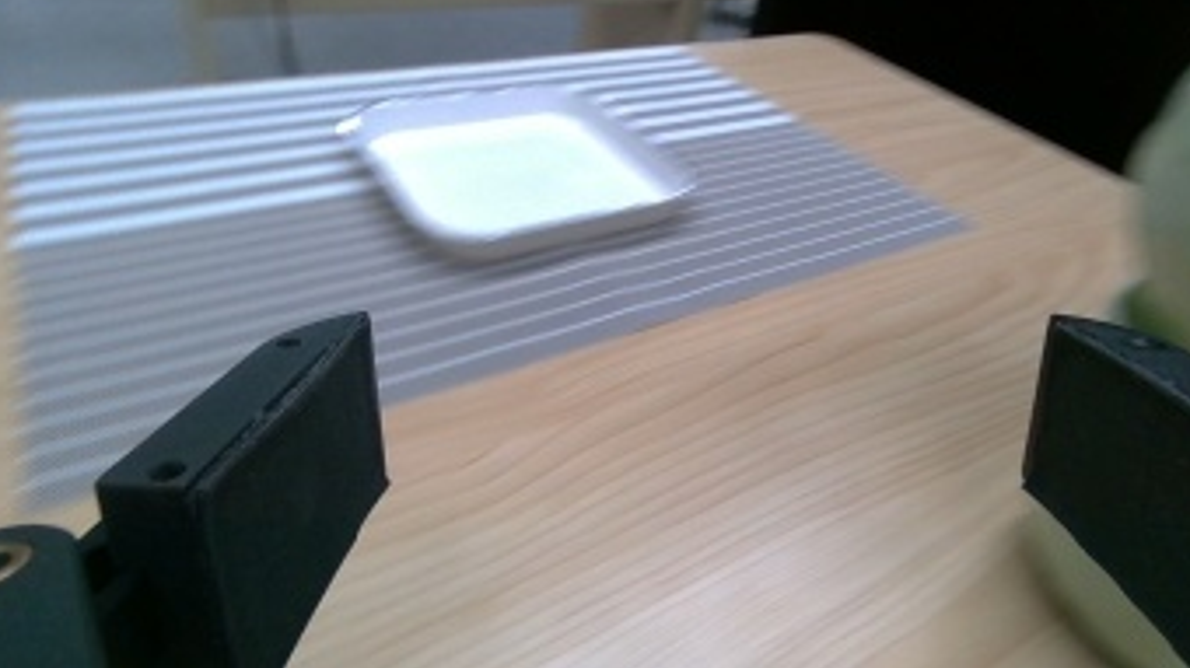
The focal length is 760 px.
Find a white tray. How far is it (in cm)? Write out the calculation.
Location: (516, 176)
Edge pixels: (382, 186), (667, 157)
Span in pixels = sqrt((667 - 382)**2 + (186 - 157)**2) = 286 px
Physical span ~ 15.4 cm
Depth = focal length * physical span / span in pixels = 760 * 15.4 / 286 = 40.9 cm
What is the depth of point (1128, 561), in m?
0.076
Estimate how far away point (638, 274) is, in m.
0.359
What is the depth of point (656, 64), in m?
0.588
